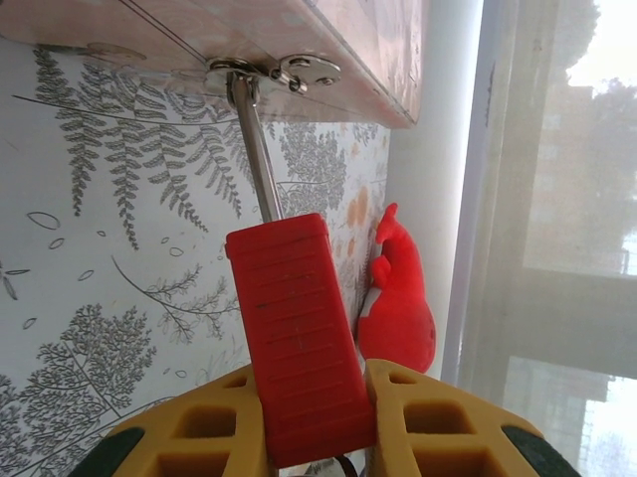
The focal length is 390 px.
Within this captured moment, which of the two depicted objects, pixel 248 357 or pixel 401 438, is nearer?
pixel 401 438

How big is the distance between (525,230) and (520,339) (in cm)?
19.0

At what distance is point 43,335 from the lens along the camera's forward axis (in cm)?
12.0

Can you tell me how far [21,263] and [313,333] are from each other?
0.09 metres

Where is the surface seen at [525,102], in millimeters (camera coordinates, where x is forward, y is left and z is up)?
(583, -317, 204)

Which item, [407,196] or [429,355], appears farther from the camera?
[407,196]

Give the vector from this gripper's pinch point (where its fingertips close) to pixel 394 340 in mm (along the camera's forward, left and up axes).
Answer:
(370, -93, -86)

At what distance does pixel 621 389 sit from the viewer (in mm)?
643

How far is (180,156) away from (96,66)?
4.9cm

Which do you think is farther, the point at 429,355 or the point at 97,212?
the point at 429,355

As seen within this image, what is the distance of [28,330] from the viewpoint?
11.5 centimetres

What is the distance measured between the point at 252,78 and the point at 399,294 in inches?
16.81

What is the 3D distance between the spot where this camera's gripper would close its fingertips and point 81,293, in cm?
8.9

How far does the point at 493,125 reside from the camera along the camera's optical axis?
0.60 metres

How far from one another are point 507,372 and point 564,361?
0.306 ft

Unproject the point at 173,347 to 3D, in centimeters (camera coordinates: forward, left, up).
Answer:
(17.6, 6.3, -4.9)

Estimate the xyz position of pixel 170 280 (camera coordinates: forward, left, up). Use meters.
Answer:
(0.170, 0.062, -0.018)

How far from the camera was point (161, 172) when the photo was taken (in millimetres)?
157

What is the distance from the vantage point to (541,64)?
1.861 ft

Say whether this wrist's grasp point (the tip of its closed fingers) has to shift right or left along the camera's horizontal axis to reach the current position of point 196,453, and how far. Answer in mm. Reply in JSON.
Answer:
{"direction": "left", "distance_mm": 20}

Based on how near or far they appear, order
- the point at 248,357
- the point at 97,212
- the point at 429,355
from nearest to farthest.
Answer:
the point at 97,212
the point at 248,357
the point at 429,355

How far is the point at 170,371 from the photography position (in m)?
0.18

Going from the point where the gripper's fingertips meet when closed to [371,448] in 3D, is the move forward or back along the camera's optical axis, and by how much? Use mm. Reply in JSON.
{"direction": "back", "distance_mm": 19}

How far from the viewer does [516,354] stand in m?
0.67

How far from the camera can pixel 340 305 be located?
0.08m

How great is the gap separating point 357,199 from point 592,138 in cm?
39.8

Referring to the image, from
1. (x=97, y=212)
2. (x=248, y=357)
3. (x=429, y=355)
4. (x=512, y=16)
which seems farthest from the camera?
(x=512, y=16)
